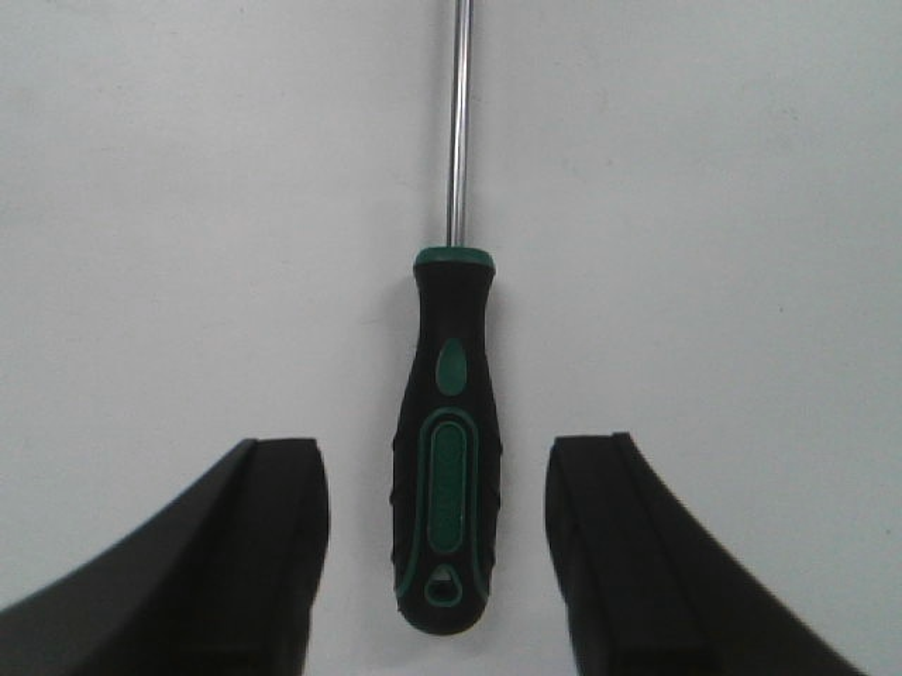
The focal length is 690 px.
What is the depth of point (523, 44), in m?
0.25
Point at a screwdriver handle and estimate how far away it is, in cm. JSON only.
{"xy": [446, 499], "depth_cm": 19.3}
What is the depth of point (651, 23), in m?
0.25
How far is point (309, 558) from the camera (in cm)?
9.6
